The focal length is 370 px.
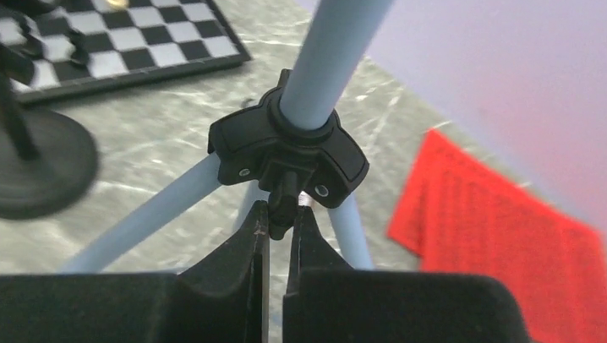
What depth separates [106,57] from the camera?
0.414m

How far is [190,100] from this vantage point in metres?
0.447

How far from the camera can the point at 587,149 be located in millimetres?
504

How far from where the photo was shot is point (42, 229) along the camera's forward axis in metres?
0.321

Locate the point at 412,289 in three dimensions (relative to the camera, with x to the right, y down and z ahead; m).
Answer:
(0.010, 0.011, 0.033)

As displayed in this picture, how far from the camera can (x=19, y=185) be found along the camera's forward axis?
0.318 m

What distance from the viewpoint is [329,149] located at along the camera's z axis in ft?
0.447

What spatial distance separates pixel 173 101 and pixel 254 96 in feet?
0.337

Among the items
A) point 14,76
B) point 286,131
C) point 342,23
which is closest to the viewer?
point 342,23

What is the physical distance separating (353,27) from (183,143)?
35.0 centimetres

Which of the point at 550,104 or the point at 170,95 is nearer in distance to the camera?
the point at 170,95

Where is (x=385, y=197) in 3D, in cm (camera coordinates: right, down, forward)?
(10.2, 3.2, 46.4)

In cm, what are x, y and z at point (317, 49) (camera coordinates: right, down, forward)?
(0.4, -3.5, 10.4)

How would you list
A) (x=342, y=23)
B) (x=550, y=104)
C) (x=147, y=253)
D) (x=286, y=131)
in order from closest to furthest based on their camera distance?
1. (x=342, y=23)
2. (x=286, y=131)
3. (x=147, y=253)
4. (x=550, y=104)

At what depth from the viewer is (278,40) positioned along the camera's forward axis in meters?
0.561

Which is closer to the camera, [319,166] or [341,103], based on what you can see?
[319,166]

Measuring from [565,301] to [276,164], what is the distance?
0.507 meters

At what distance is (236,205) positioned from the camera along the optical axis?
0.393 meters

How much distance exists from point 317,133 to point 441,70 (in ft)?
1.616

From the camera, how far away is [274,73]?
51.9 cm

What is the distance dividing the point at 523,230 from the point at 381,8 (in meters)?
0.520

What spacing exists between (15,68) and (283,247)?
0.887 feet

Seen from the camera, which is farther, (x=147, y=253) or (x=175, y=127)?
(x=175, y=127)
